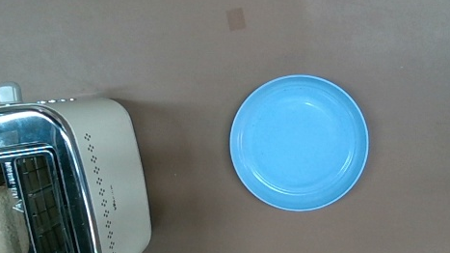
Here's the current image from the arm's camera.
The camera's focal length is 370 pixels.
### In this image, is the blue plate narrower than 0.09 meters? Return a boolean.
false

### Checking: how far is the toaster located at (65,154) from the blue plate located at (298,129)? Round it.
~0.31 meters

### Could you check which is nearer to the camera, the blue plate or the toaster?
The toaster sits closer.

